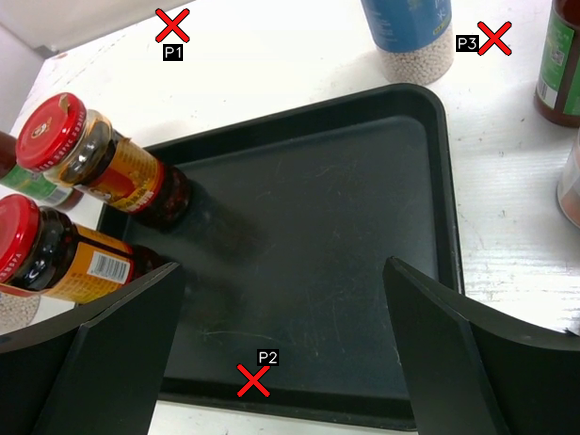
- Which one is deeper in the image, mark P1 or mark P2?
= mark P1
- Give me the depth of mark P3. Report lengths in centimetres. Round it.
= 29
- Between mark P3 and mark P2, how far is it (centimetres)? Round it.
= 33
